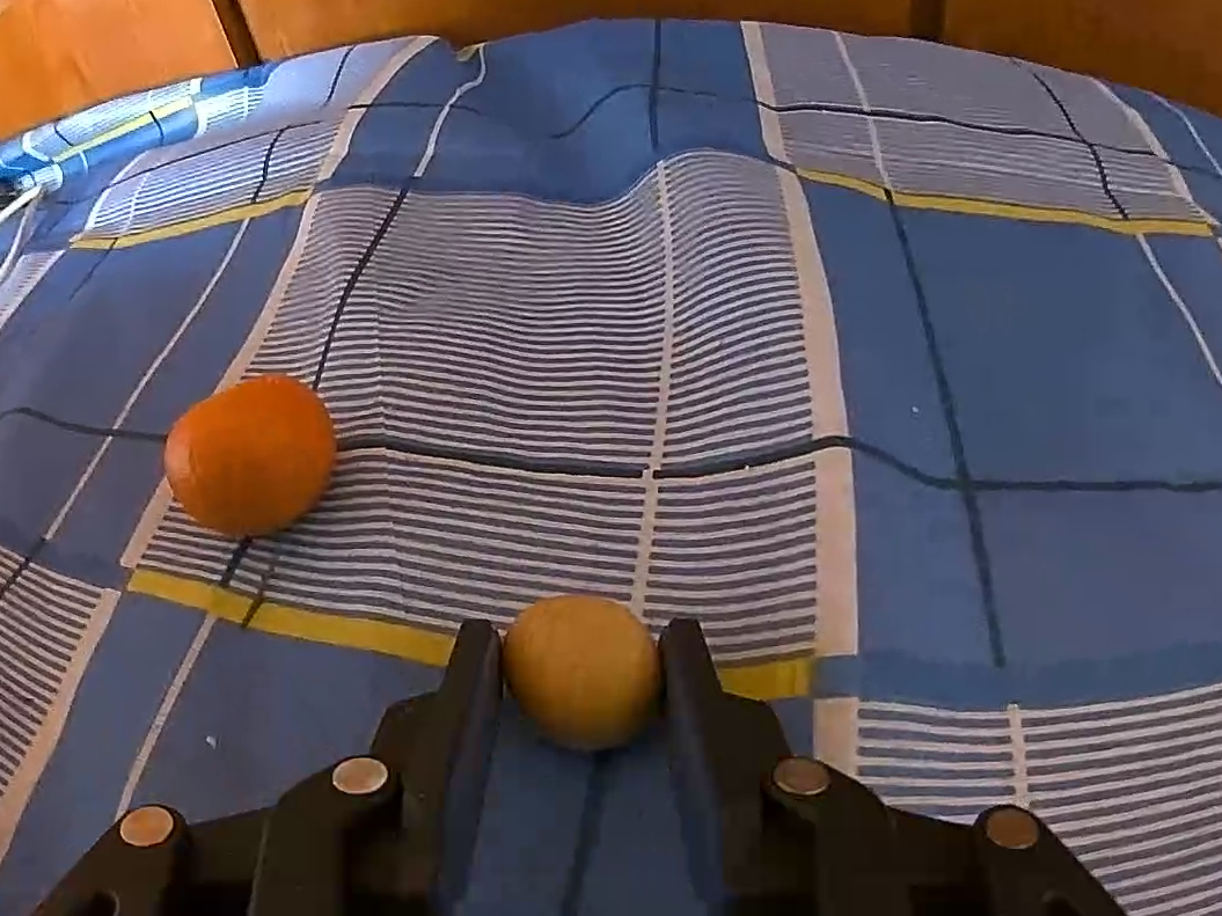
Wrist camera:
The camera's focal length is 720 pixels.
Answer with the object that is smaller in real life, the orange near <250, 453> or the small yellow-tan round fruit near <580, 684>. the small yellow-tan round fruit
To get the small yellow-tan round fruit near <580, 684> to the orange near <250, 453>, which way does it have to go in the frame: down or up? up
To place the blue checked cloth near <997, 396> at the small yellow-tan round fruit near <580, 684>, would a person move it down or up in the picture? down
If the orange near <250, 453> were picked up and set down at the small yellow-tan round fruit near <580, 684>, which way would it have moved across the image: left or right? right
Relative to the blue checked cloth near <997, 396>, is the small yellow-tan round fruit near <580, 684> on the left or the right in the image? left
